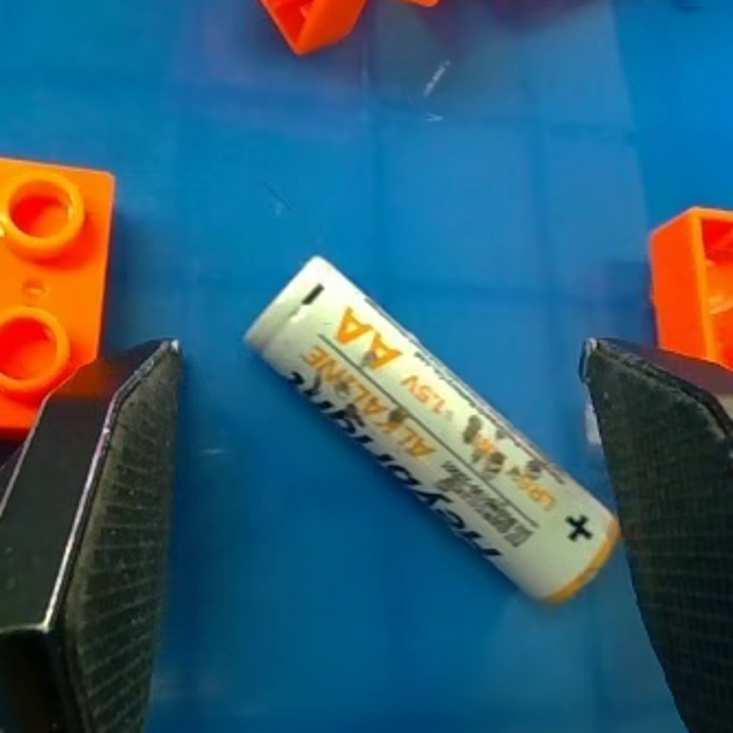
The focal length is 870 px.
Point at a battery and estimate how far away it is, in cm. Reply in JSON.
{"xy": [433, 426], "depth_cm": 10.5}
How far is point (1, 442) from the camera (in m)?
0.10
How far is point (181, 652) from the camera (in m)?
0.10
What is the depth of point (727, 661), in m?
0.07
